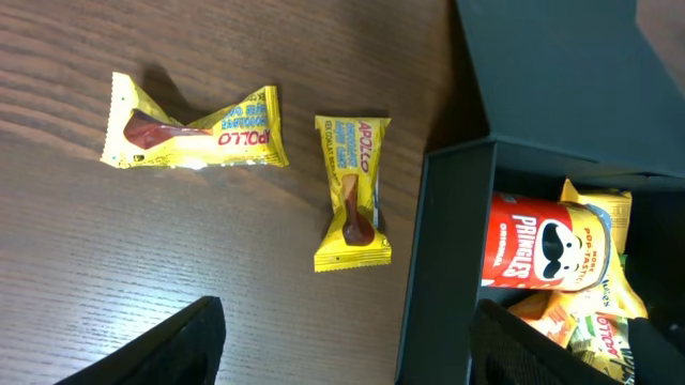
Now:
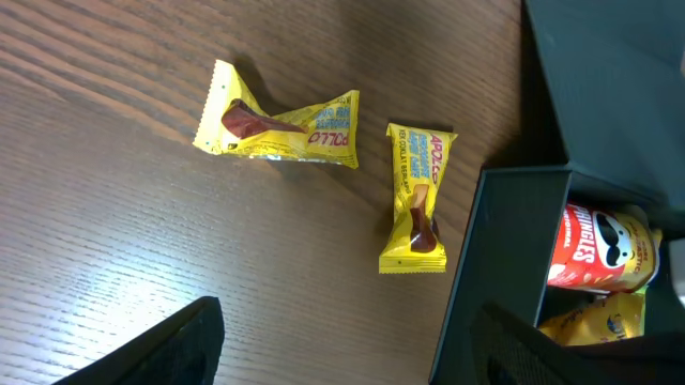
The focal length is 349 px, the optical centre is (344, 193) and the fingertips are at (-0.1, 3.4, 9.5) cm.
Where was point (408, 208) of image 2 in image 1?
[342, 201]
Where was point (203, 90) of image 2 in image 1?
[109, 105]
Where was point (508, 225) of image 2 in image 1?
[449, 208]
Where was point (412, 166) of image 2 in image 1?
[339, 156]
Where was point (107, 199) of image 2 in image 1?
[26, 227]
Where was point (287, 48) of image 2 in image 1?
[198, 53]
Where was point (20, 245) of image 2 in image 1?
out of view
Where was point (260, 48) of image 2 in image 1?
[170, 56]
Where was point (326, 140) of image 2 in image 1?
[239, 140]
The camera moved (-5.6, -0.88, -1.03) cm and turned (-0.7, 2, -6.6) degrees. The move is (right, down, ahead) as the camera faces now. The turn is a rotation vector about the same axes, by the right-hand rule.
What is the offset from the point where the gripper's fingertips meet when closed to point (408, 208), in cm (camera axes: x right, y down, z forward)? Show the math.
In image 1: (342, 201)
Lens distortion: small
Without the rotation = (342, 201) rotated by (0.7, -2, 6.6) degrees = (329, 196)
Shift in x = 329 − 408 = -79 px
Pixels from centre = 329 − 344 = -15 px
Depth = (focal length × move right − pixels from centre × move ahead) / shift = (349 × (-5.6) − (-15) × (-1.03)) / (-79) = (-1954.4 − 15.45) / (-79) = -1969.85 / (-79) = 24.9 cm
Right of the camera = (x − centre x) × depth / focal length = (408 − 344) × 24.9 / 349 = 4.6 cm
Down from the camera = (y − centre y) × depth / focal length = (208 − 193) × 24.9 / 349 = 1.1 cm
Offset = (right, down, depth) − fingertips = (4.6, 1.1, 24.9) − (-0.1, 3.4, 9.5) = (4.7, -2.3, 15.4) cm
Between the fingers? no
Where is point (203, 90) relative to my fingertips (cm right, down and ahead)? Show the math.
In image 1: (109, 105)
Lens distortion: small
Without the rotation = (109, 105) rotated by (0.7, -2, 6.6) degrees = (102, 70)
Shift in x = 102 − 203 = -101 px
Pixels from centre = 102 − 344 = -242 px
Depth = (focal length × move right − pixels from centre × move ahead) / shift = (349 × (-5.6) − (-242) × (-1.03)) / (-101) = (-1954.4 − 249.26) / (-101) = -2203.66 / (-101) = 21.8 cm
Right of the camera = (x − centre x) × depth / focal length = (203 − 344) × 21.8 / 349 = -8.8 cm
Down from the camera = (y − centre y) × depth / focal length = (90 − 193) × 21.8 / 349 = -6.4 cm
Offset = (right, down, depth) − fingertips = (-8.8, -6.4, 21.8) − (-0.1, 3.4, 9.5) = (-8.7, -9.8, 12.3) cm
Between the fingers? no
